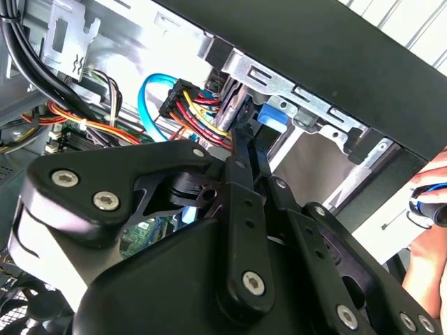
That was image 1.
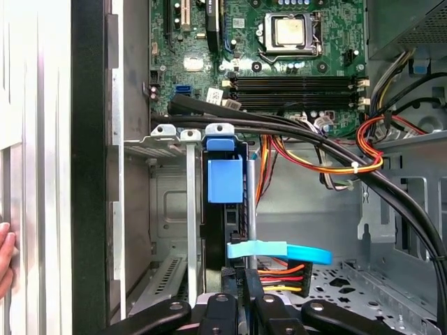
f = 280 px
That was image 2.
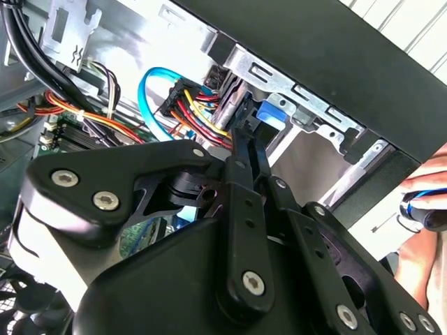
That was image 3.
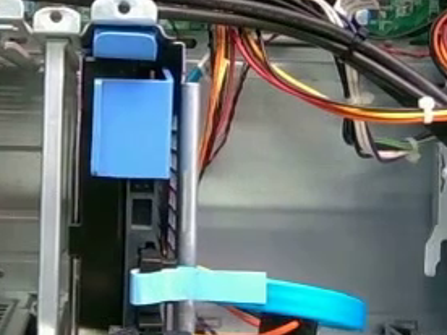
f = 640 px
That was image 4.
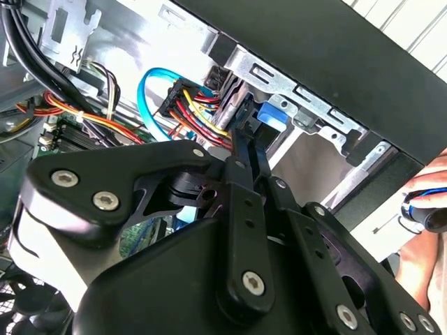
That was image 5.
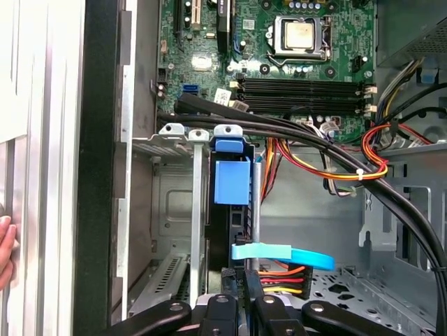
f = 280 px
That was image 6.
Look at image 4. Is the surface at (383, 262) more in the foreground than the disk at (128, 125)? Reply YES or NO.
NO
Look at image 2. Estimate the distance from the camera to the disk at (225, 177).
6.6 inches
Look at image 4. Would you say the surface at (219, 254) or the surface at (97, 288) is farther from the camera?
The surface at (219, 254)
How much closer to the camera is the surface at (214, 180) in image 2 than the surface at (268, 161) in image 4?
6.7 inches
